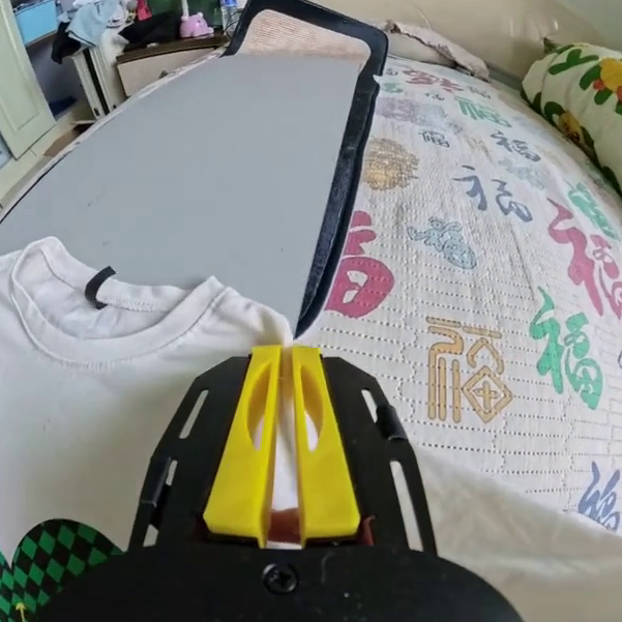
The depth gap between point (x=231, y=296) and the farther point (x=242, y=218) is 6.9 centimetres.
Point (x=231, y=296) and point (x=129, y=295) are 8.0 centimetres apart.
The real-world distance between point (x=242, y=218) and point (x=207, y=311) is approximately 11.0 centimetres.
